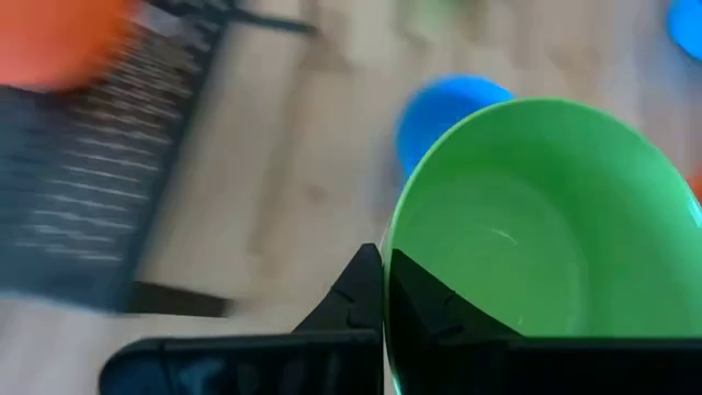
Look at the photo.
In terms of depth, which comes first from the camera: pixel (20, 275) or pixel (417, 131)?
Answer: pixel (20, 275)
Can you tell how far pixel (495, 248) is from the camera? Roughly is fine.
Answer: roughly 14 centimetres
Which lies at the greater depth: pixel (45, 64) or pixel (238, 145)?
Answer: pixel (238, 145)
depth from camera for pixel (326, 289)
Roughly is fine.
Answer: roughly 31 centimetres
